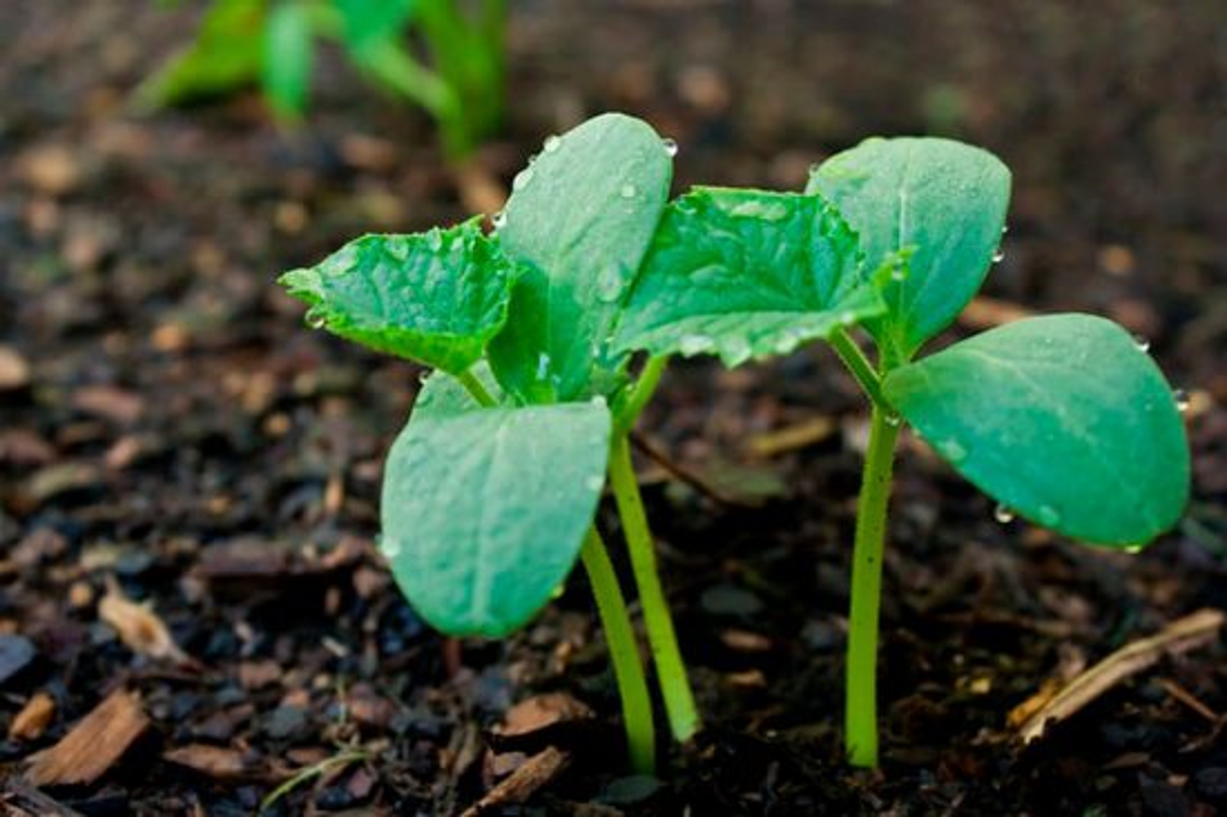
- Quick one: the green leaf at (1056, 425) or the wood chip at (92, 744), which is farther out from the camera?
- The wood chip
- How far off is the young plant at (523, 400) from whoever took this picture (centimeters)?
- Approximately 30.0 cm
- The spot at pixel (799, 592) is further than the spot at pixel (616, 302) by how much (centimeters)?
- Approximately 8.5 cm
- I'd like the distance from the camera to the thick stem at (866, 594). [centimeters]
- Approximately 31.3 cm
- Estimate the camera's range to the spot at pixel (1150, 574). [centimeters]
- Approximately 40.4 cm
